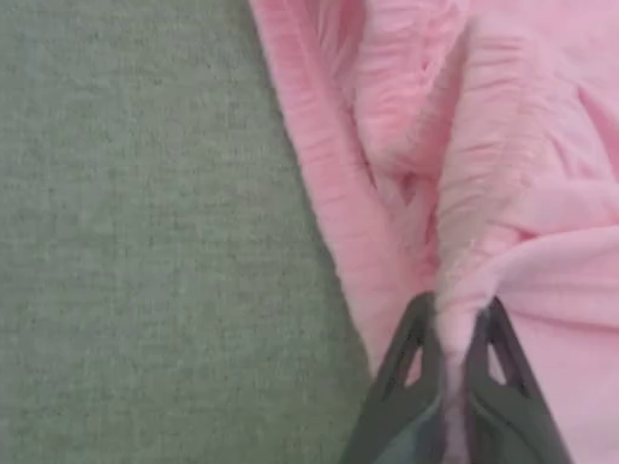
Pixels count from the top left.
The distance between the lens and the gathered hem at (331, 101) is 16.7 centimetres.
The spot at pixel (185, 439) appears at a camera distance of 14.0 centimetres.
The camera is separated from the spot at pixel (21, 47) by 16.5 centimetres.
